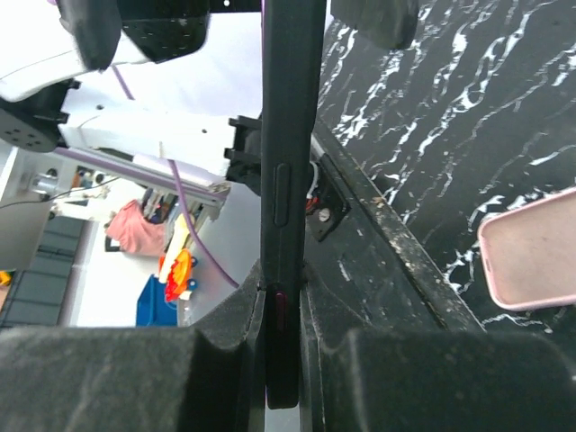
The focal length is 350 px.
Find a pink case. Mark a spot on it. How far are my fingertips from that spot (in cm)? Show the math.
Where the fingertips would meet: pixel (284, 266), depth: about 14.9 cm
Pink case: pixel (528, 242), depth: about 26.8 cm
Forward = object depth - fingertip depth = 26.8 - 14.9 = 11.9 cm
Right of the fingertips: about 18.6 cm
Down from the fingertips: about -0.2 cm
Distance = sqrt(forward^2 + right^2 + down^2) = sqrt(11.9^2 + 18.6^2 + (-0.2)^2) = 22.1 cm
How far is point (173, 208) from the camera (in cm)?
108.5
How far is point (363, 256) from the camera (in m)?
0.42
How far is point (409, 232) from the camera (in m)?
0.37
